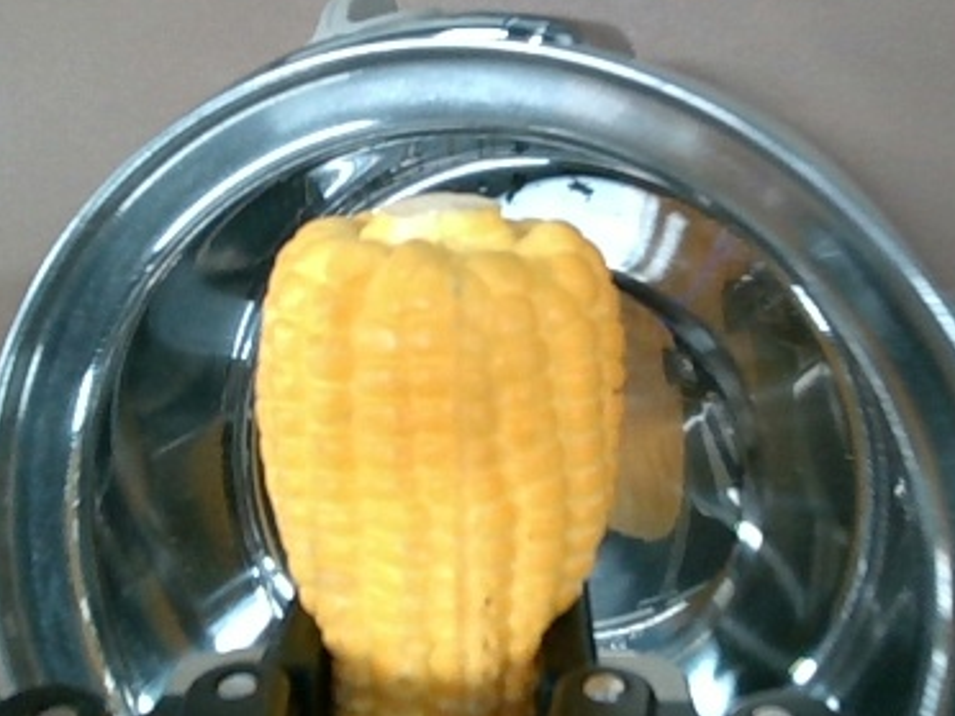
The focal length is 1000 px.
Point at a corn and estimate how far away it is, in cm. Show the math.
Location: (440, 383)
Edge pixels: (281, 529), (604, 529)
Size in pixels = 604 - 281 = 323 px
Actual size ≈ 4.1 cm
Distance from the camera = focal length * actual size / size in pixels = 1000 * 4.1 / 323 = 12.7 cm
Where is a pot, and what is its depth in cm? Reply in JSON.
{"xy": [856, 555], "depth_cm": 24.2}
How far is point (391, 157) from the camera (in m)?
0.23
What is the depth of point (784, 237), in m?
0.19
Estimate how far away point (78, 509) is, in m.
0.24
